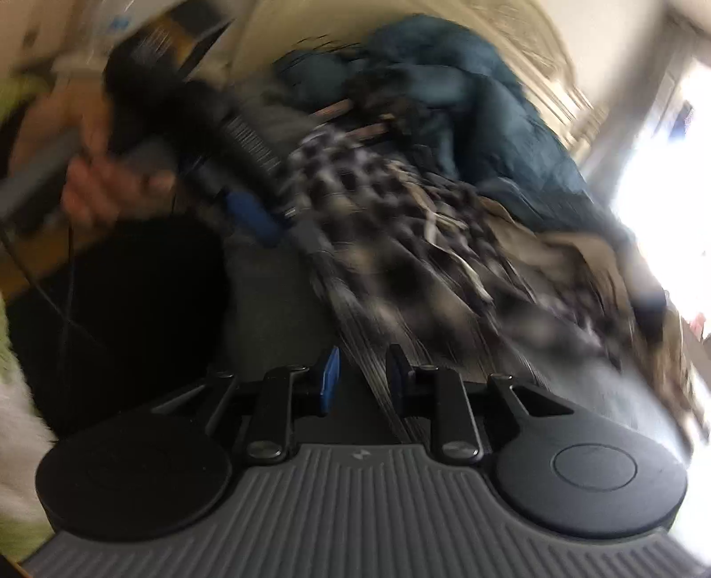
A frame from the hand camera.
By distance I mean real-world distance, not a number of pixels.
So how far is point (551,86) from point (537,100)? Approximately 14.7 centimeters
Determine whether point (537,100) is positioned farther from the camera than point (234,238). Yes
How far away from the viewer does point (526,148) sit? Approximately 84.6 centimeters
